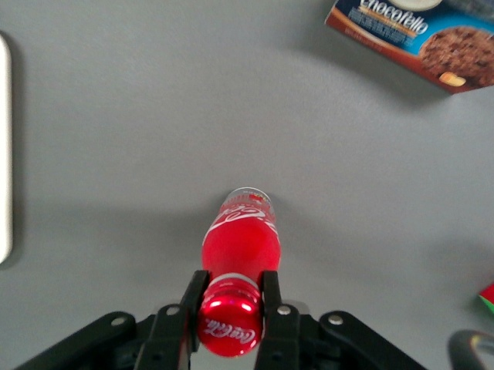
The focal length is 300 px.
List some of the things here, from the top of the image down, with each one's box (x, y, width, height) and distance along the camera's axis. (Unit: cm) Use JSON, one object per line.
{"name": "Chocofello cookie box", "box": [326, 0, 168, 93], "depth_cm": 24.4}
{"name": "black curved handle", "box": [448, 330, 46, 40], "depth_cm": 35.2}

